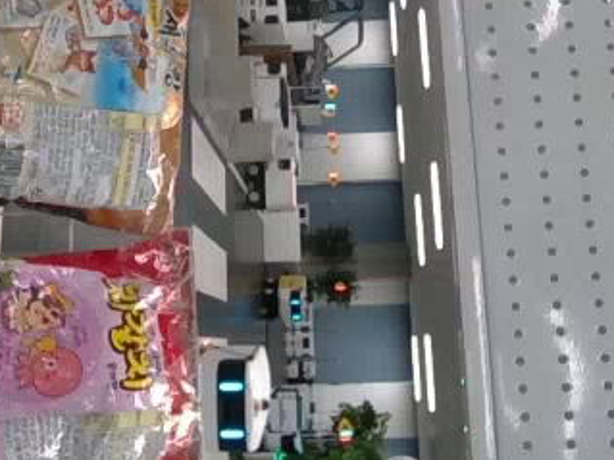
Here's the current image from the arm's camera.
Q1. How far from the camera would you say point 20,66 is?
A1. I'd estimate 40.3 centimeters.

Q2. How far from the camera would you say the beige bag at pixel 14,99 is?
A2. I'd estimate 40.5 centimeters.

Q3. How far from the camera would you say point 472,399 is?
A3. I'd estimate 46.3 centimeters.

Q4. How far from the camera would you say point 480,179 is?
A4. I'd estimate 47.3 centimeters.

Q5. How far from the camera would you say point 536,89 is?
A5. I'd estimate 47.7 centimeters.

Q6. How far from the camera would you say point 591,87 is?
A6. I'd estimate 47.6 centimeters.

